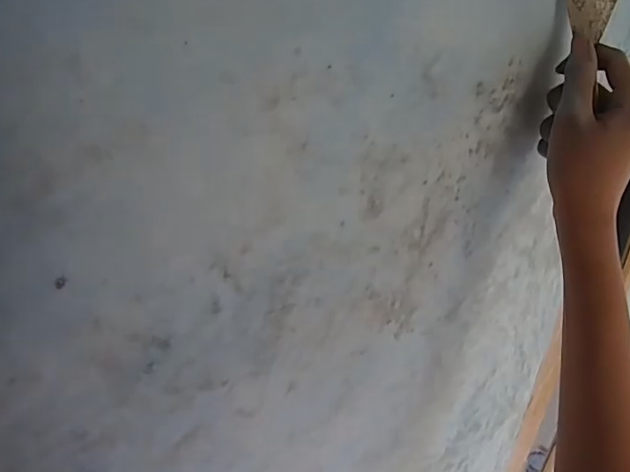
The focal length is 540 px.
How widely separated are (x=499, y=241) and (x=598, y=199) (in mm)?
118

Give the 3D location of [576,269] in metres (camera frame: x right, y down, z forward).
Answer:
(0.170, 0.017, 0.327)

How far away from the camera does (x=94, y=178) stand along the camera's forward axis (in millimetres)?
173

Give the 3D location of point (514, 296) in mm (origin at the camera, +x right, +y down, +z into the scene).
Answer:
(193, 56, 500)

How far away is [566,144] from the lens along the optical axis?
1.054 ft

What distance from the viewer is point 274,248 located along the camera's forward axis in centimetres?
25.2

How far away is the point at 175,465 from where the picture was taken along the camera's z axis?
0.253m

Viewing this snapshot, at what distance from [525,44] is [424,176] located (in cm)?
12.2

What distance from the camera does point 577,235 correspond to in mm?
321

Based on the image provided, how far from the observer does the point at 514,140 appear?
0.369 m

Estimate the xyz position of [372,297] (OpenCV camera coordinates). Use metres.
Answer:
(0.035, 0.037, 0.327)

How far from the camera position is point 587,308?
320 millimetres

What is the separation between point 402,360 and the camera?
38.7 centimetres

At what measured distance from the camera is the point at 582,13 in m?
0.330
